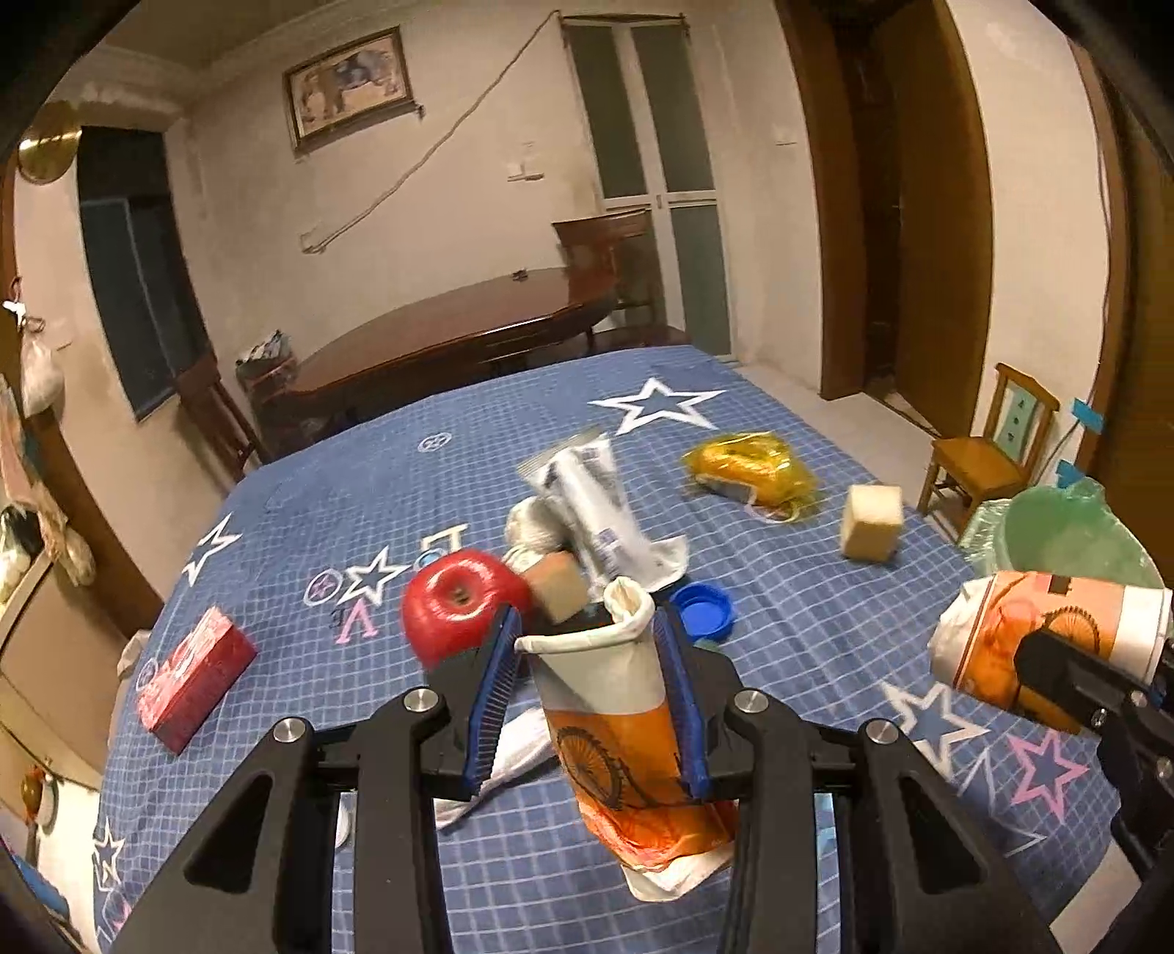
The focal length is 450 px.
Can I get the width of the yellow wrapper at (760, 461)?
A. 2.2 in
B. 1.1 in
A
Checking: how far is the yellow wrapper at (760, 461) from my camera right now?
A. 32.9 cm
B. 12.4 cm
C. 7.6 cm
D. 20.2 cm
A
